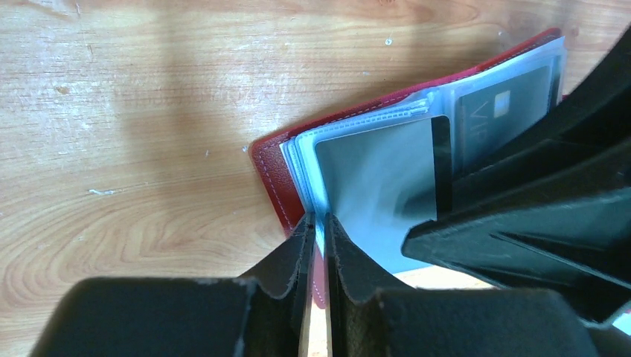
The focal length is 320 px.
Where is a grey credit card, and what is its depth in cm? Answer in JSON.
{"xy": [498, 111], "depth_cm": 14.7}
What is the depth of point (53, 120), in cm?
9.8
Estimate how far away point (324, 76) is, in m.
0.131
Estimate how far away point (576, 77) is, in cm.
20.4
